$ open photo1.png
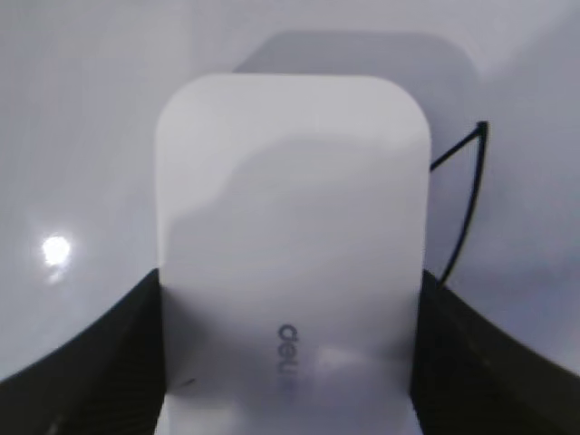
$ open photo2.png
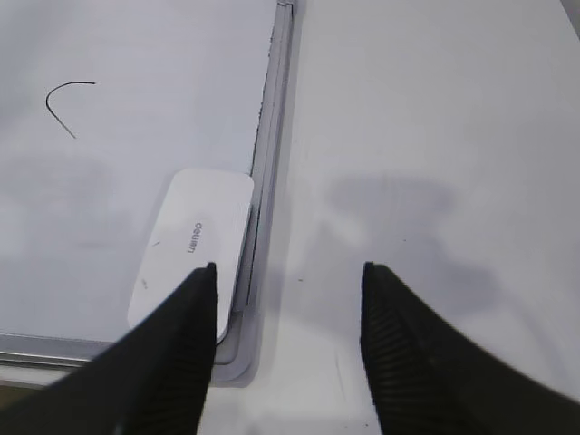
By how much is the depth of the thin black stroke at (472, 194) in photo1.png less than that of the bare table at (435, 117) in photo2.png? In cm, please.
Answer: 30.1 cm.
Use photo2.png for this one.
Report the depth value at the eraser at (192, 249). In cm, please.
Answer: 28.8 cm.
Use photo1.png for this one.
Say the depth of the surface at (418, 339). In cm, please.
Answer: 10.3 cm.
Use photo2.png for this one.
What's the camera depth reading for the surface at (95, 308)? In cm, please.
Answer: 29.8 cm.
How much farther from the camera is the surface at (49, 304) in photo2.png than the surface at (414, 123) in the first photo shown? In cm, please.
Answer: 20.1 cm.
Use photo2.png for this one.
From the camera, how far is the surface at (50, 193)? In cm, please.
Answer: 35.1 cm.
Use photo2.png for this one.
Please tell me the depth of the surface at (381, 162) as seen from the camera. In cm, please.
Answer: 39.0 cm.
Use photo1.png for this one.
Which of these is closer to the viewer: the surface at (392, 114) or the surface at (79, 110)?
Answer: The surface at (392, 114).
